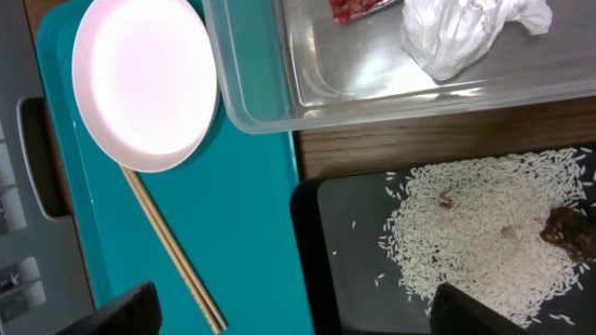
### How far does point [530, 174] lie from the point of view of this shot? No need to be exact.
approx. 25 cm

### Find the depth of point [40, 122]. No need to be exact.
approx. 43 cm

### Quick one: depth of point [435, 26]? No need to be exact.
approx. 23 cm

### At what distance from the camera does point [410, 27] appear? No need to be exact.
approx. 24 cm

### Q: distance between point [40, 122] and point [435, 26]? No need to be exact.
approx. 46 cm

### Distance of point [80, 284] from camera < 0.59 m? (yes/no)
yes

